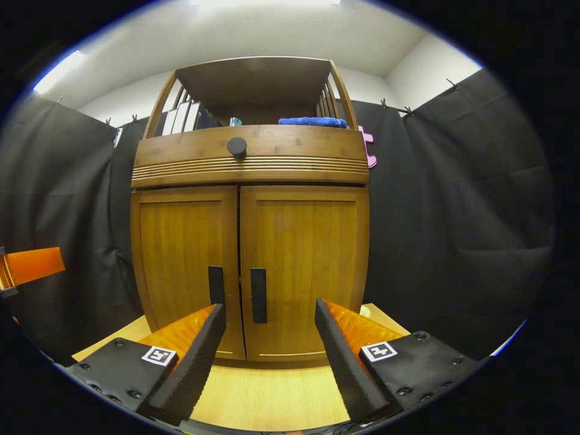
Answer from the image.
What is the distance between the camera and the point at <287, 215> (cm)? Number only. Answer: 41.3
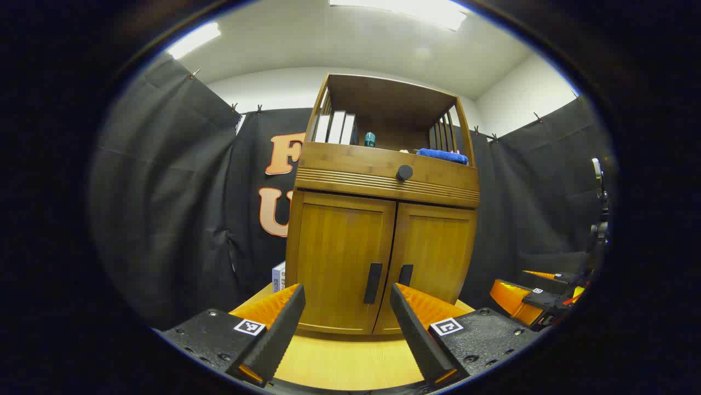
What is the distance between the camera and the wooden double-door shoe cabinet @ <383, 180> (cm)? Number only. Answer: 45.4
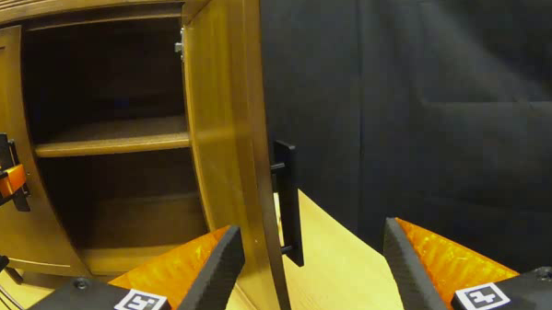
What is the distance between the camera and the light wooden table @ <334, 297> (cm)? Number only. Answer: 54.3
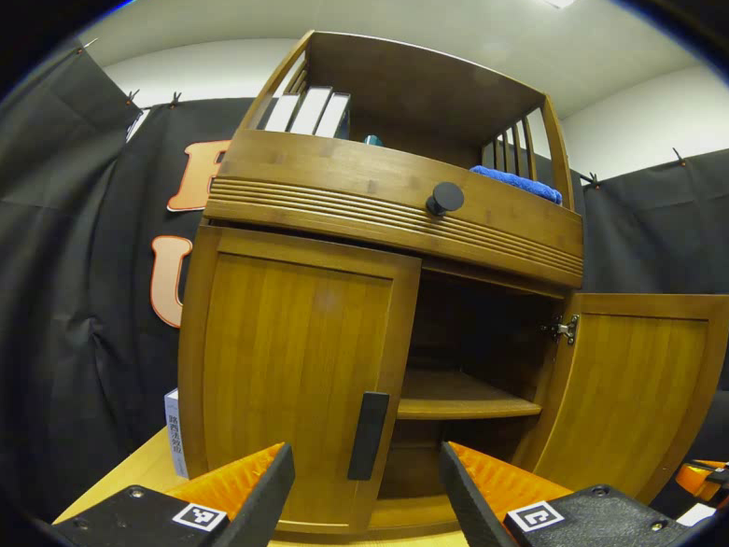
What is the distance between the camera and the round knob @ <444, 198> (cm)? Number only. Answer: 33.0
